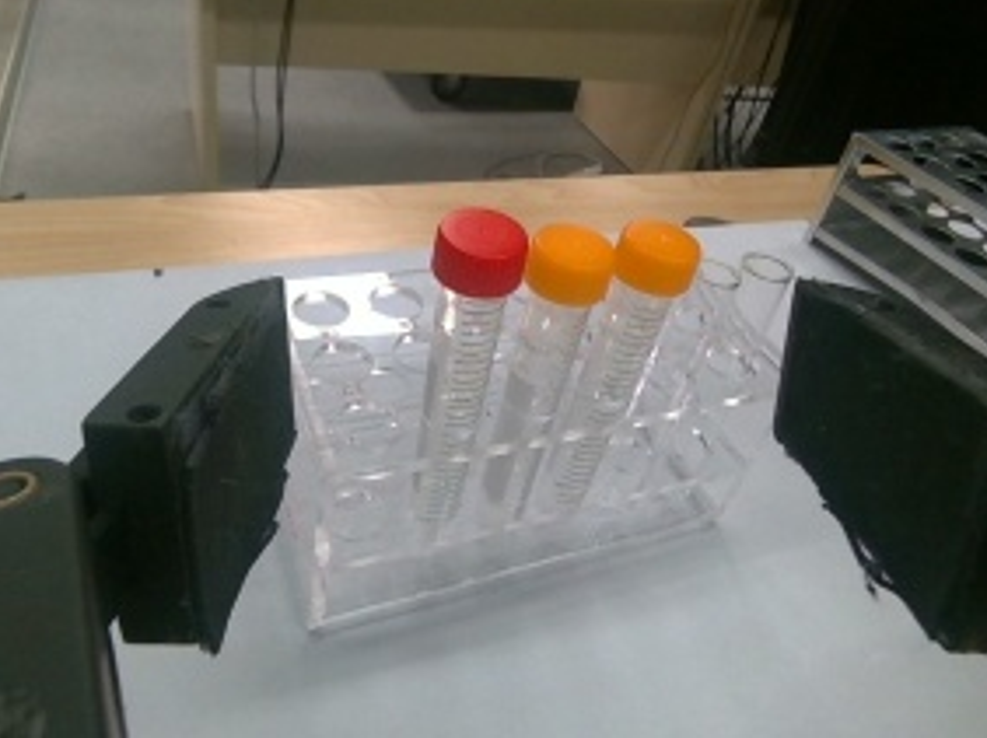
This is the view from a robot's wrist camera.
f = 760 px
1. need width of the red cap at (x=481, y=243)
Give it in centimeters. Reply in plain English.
To fit around the red cap at (x=481, y=243), the fingers should spread 2.0 centimeters.
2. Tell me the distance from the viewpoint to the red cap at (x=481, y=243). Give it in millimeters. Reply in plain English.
The range from the camera to the red cap at (x=481, y=243) is 167 millimeters.
